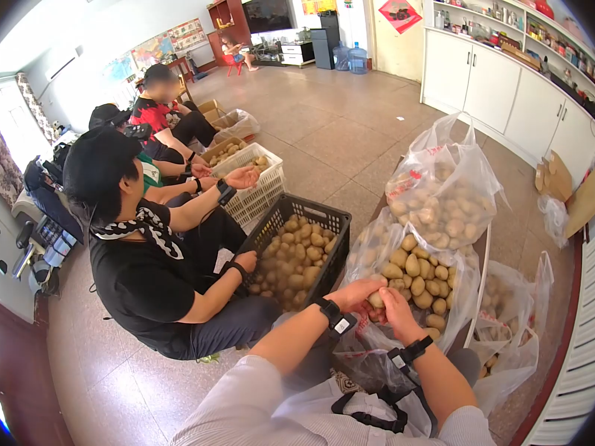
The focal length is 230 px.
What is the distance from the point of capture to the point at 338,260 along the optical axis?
3.284ft

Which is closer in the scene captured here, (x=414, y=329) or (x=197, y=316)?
(x=414, y=329)

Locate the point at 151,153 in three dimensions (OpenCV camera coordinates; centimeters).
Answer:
(-109.3, -52.8, 140.8)

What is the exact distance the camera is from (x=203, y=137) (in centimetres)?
164.1

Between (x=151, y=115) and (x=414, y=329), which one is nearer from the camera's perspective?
(x=414, y=329)

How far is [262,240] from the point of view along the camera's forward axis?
102.4 centimetres

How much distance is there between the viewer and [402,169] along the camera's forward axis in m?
0.903

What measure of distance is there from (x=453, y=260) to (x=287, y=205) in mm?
756

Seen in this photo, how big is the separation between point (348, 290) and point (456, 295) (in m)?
0.369

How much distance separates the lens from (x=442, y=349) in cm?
47.2

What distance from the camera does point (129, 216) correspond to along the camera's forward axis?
45.1 cm

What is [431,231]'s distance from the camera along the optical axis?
710 mm

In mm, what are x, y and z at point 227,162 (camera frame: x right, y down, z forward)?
(-446, -391, 1386)

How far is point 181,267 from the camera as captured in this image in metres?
0.569

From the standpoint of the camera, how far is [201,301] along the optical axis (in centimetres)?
55.0

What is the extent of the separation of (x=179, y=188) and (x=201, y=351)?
0.764 m

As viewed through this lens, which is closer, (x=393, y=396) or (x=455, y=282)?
(x=393, y=396)

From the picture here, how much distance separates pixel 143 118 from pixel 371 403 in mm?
1842

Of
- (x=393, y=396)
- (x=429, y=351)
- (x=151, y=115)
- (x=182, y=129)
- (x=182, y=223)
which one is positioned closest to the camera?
(x=429, y=351)

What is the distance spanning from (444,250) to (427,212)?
0.150 meters

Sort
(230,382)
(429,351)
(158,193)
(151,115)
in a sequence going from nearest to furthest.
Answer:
(230,382), (429,351), (158,193), (151,115)

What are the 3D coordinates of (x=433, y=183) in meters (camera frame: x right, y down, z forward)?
(0.571, -0.167, 0.834)

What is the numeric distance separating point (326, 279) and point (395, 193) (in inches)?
18.18
